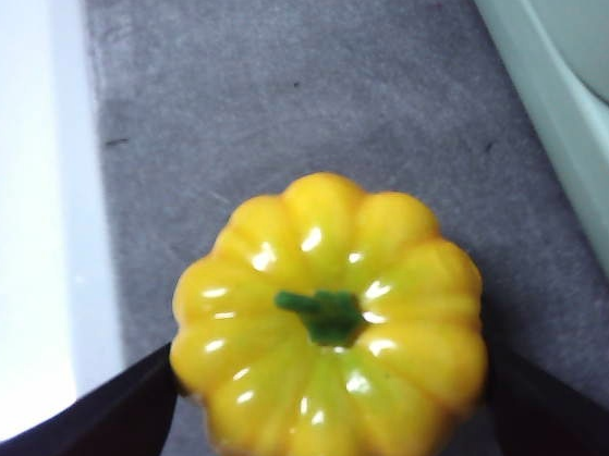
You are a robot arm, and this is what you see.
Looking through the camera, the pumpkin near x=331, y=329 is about 102 mm away.
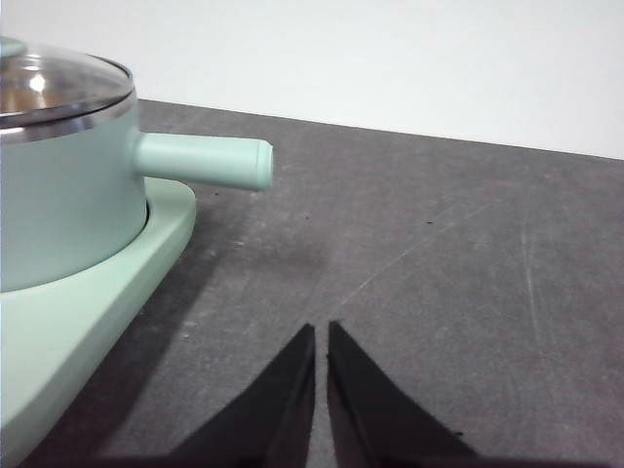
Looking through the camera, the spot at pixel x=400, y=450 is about 67 mm away.
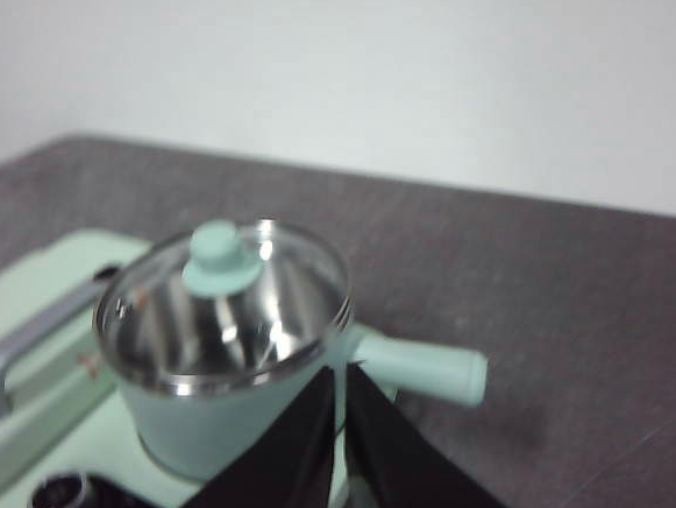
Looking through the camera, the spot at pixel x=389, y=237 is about 657 mm away.
